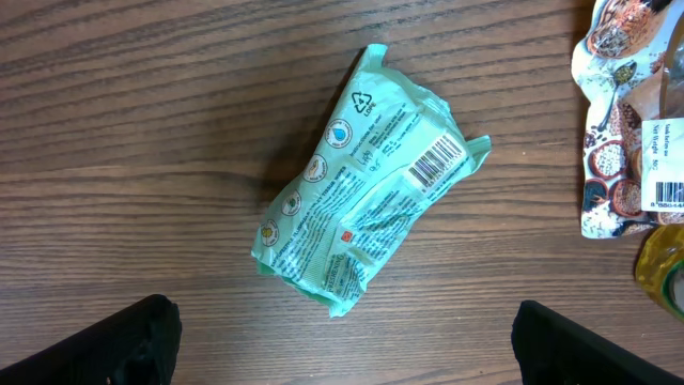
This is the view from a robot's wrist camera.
Operator: whats the distance gripper tips -> the teal packet located at (392,156)
(Unit: millimeters) A rough figure will do. Reply in plain English.
Robot: The distance separating the teal packet located at (392,156) from the fingertips is 87 mm.
